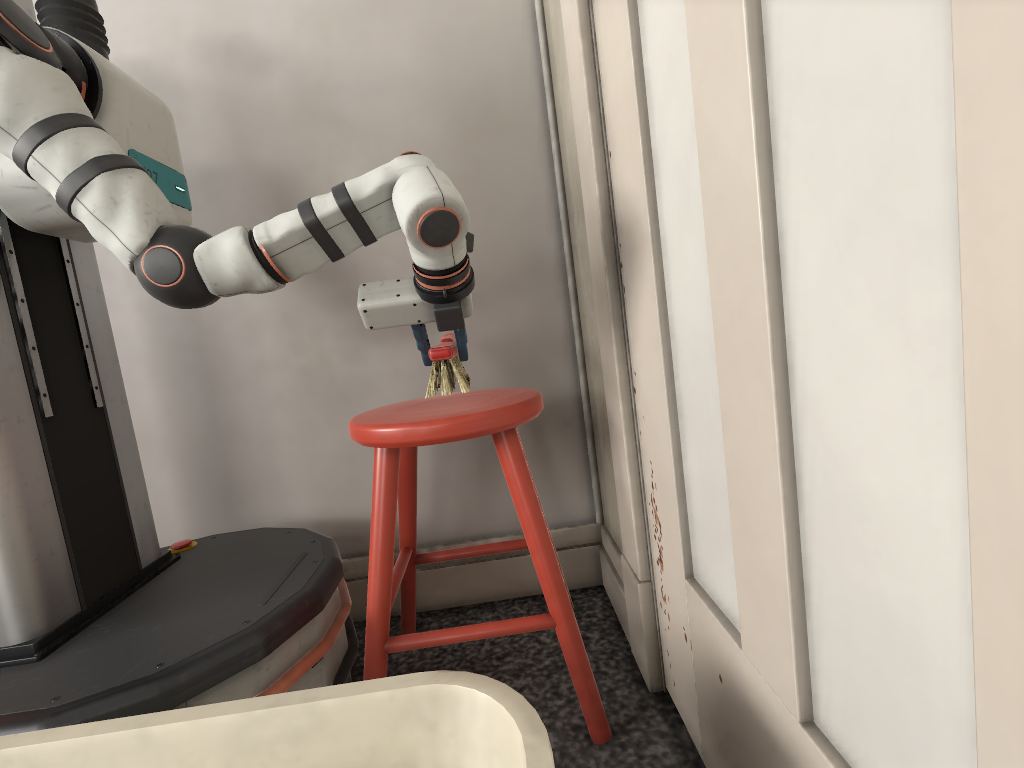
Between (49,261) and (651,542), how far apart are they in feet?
2.963

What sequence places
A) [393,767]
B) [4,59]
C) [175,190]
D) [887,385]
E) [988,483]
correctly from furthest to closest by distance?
[175,190] > [4,59] > [393,767] > [887,385] > [988,483]

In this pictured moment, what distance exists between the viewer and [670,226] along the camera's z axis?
498 mm

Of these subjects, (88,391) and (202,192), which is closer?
(88,391)

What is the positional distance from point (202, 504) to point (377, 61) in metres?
0.922

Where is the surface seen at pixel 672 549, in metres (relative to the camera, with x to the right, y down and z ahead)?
(0.192, 0.198, 0.600)

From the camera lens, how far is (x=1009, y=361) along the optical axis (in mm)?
177

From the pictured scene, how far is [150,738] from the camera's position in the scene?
405mm

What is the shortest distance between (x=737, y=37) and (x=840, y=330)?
0.198 m

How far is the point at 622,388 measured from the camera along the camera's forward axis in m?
0.681

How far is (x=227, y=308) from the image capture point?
3.178 ft

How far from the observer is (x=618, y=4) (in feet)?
1.730

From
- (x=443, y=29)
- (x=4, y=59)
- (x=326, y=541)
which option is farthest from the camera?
(x=443, y=29)

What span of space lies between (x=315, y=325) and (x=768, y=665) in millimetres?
892

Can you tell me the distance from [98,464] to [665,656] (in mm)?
845

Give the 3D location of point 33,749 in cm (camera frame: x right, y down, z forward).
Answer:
(-38.4, 29.4, 40.3)

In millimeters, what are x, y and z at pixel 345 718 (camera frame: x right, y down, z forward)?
(-136, 273, 409)

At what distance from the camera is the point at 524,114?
0.954 metres

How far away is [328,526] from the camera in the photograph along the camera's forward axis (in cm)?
102.2

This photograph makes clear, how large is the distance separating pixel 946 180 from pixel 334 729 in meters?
0.527

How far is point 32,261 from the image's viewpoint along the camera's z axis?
653 mm

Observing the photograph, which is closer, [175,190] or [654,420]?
[654,420]

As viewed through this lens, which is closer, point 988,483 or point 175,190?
point 988,483
